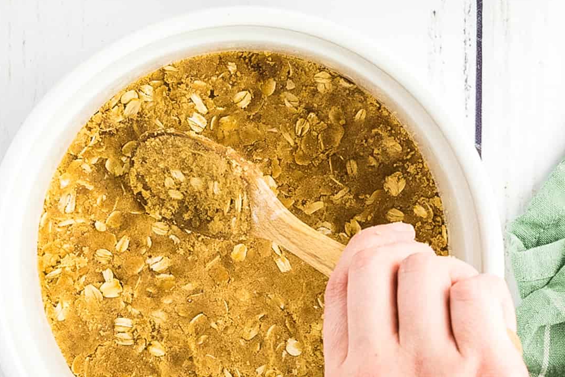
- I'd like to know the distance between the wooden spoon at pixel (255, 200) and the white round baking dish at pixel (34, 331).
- 110 millimetres
